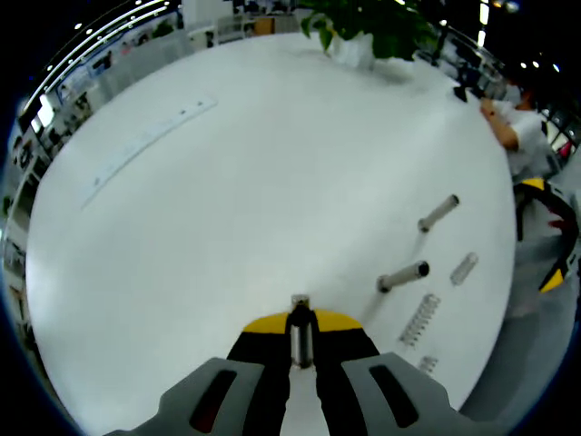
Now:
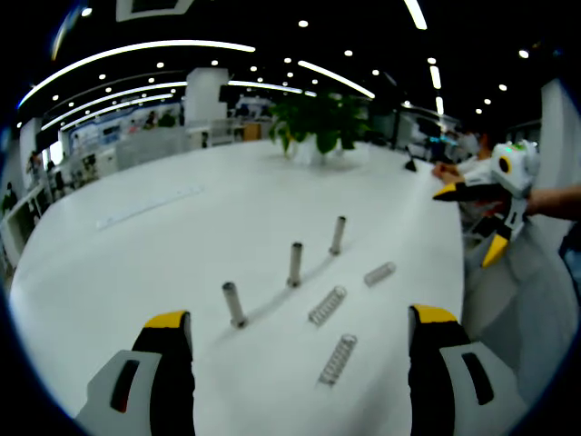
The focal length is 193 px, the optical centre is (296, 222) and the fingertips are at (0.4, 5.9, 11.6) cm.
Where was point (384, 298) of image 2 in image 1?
[472, 305]
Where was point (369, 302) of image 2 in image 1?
[460, 310]
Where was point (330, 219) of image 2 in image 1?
[396, 164]
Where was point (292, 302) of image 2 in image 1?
[386, 314]
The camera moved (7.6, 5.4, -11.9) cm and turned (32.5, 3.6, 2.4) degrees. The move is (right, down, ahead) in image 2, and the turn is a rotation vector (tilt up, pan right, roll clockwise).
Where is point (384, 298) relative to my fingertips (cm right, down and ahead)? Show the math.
Match in image 1: (472, 305)
Lens distortion: too large to triangulate
Depth ≈ 20.6 cm
Right of the camera ≈ 10.8 cm
Down from the camera ≈ 9.3 cm
Offset = (right, down, depth) - fingertips = (10.8, 9.3, 20.6) - (0.4, 5.9, 11.6) = (10.4, 3.4, 9.0) cm
If I closed now, would that point be between the fingertips? no
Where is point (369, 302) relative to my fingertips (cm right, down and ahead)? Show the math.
Match in image 1: (460, 310)
Lens distortion: too large to triangulate
Depth ≈ 20.2 cm
Right of the camera ≈ 8.7 cm
Down from the camera ≈ 9.3 cm
Offset = (right, down, depth) - fingertips = (8.7, 9.3, 20.2) - (0.4, 5.9, 11.6) = (8.3, 3.4, 8.6) cm
If I closed now, would that point be between the fingertips? no
